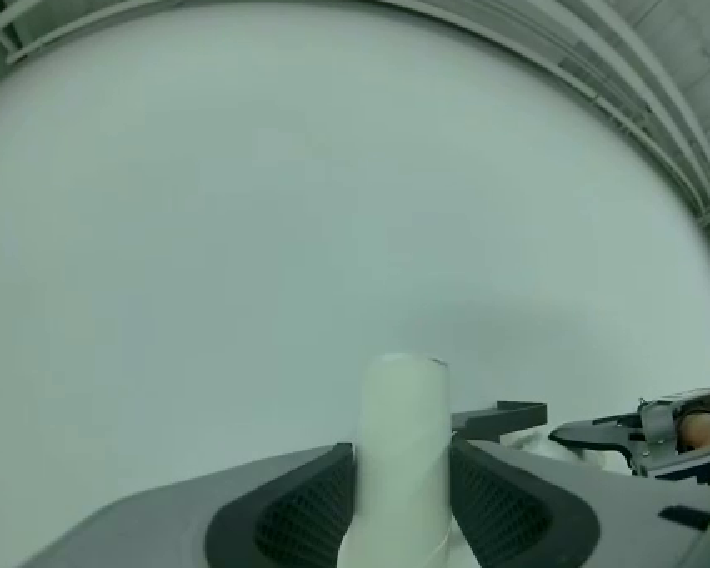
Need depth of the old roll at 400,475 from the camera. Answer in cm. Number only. 8.8
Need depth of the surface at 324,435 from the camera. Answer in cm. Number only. 24.6
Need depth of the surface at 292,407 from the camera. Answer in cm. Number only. 25.4
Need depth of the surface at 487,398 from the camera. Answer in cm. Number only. 28.0
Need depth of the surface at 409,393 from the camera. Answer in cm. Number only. 10.2
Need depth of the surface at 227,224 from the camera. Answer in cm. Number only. 32.8
